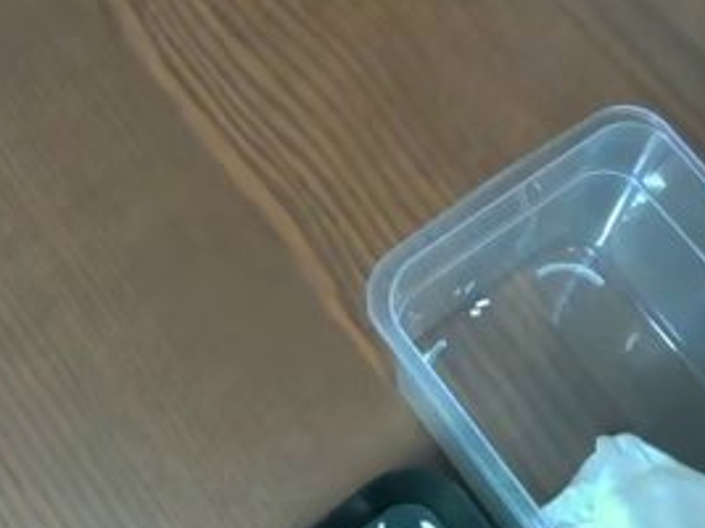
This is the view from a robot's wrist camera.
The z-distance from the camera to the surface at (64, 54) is 17.3 inches.
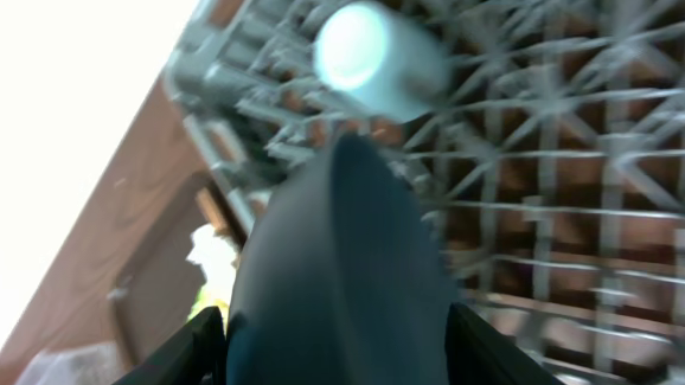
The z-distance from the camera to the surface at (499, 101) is 11.2 inches.
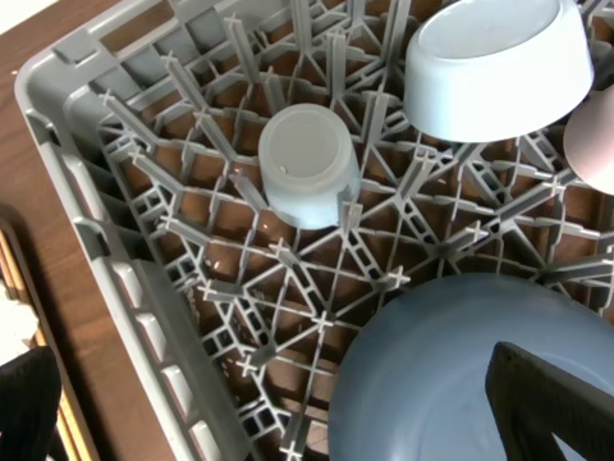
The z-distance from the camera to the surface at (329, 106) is 14.1 inches.
